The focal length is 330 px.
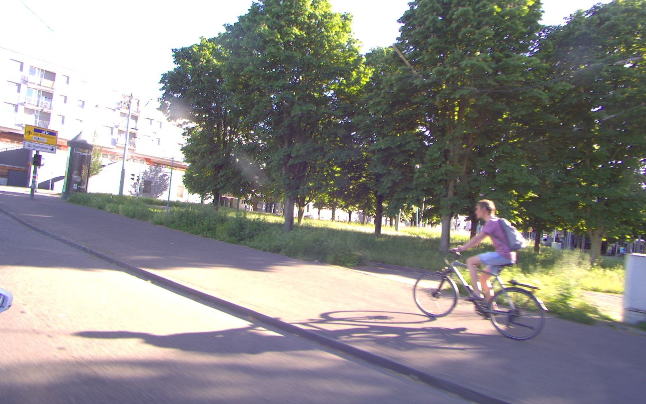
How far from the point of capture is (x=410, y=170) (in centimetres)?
1876

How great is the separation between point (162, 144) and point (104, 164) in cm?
1018

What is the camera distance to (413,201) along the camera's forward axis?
16.1 meters

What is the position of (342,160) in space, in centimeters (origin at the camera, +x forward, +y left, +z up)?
(1678, -90, 247)

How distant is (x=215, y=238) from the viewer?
466 inches

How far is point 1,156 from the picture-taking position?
45237 millimetres

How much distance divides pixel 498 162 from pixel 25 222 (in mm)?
19206

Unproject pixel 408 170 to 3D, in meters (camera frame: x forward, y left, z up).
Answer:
(16.47, -4.16, 1.92)

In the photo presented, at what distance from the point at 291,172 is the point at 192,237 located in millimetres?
8982

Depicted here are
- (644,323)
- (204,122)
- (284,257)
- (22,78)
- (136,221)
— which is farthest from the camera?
(22,78)

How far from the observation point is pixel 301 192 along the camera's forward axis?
1717 centimetres

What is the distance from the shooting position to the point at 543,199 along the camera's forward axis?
17.0 meters

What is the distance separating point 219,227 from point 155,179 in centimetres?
5017

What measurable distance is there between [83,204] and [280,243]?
1716cm

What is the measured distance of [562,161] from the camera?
53.7 feet

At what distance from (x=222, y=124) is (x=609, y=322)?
2307 centimetres

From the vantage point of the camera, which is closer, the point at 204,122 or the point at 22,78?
the point at 204,122

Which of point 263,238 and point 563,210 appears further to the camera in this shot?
point 563,210

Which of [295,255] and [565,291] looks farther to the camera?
[295,255]

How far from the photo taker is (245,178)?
22.2 meters

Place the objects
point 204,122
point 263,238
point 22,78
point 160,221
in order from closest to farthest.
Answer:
point 263,238 → point 160,221 → point 204,122 → point 22,78

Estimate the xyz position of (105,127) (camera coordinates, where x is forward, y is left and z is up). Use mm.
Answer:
(52375, 34507, 12660)

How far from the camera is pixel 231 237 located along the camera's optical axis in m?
11.4
